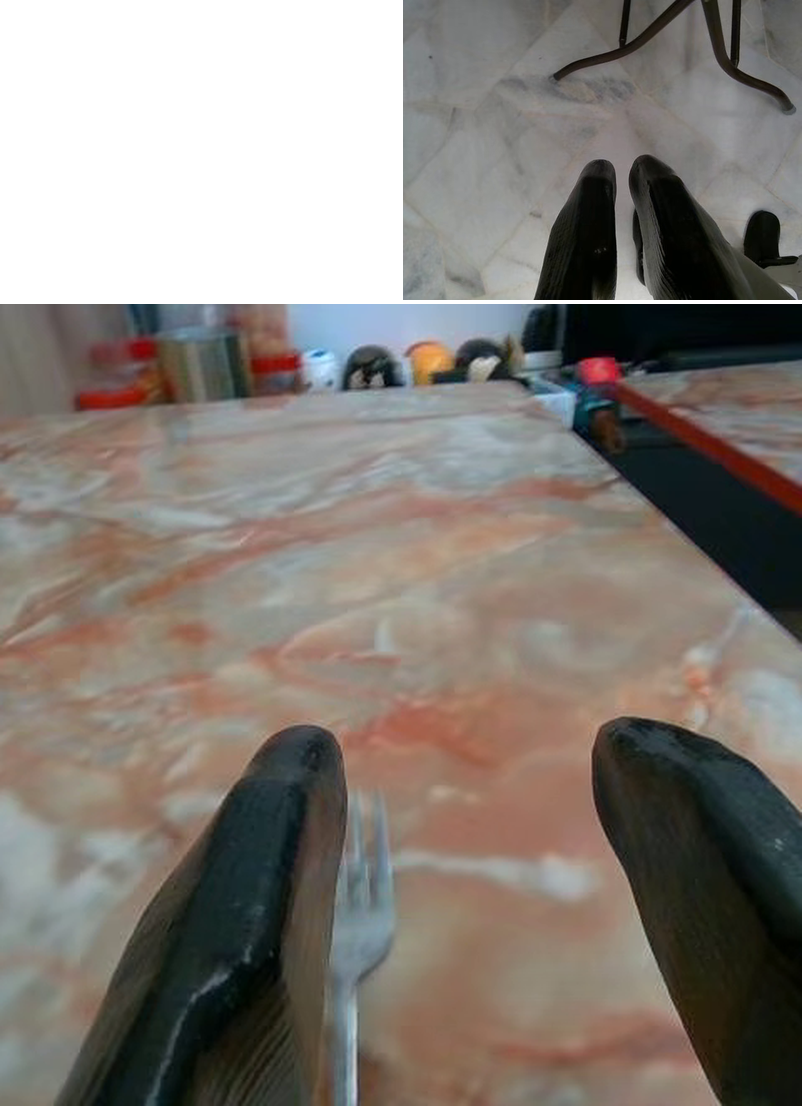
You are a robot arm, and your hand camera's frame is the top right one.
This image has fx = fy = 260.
[INFO] the pale tiled floor at (496, 126) z-depth (inches): 28.2
[INFO] point (707, 143) z-depth (inches): 26.2
[INFO] point (785, 202) z-depth (inches): 24.9
[INFO] point (417, 256) z-depth (inches): 26.4
[INFO] point (691, 114) z-depth (inches): 26.7
[INFO] point (747, 43) z-depth (inches): 27.9
[INFO] point (437, 143) distance to camera (inches): 28.7
